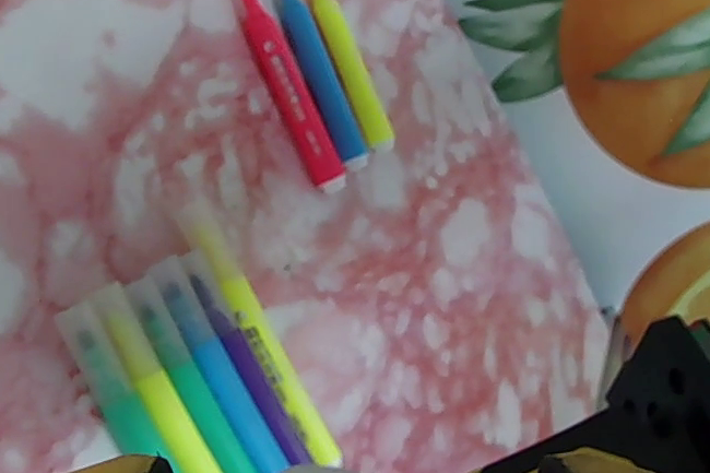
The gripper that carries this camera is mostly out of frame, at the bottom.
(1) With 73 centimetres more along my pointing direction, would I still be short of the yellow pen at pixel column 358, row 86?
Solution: no
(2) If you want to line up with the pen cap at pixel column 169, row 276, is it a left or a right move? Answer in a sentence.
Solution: Aligning the TCP with the pen cap at pixel column 169, row 276 requires a shift to the left.
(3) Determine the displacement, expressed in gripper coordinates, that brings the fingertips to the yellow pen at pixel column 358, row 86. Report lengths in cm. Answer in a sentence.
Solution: The fingertips will meet the yellow pen at pixel column 358, row 86 after a gripper-frame move of 2.4 centimetres to the right, 9.4 centimetres down and 33.6 centimetres forward.
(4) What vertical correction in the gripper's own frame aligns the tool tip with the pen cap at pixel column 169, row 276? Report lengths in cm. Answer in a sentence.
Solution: The TCP, moving up or down in the tool frame to center on the pen cap at pixel column 169, row 276, needs to go 9.3 centimetres down.
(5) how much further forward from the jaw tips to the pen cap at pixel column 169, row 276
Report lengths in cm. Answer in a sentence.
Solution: Counting only the direction the gripper points, the pen cap at pixel column 169, row 276 is ahead of the jaw tips by 16.0 centimetres.
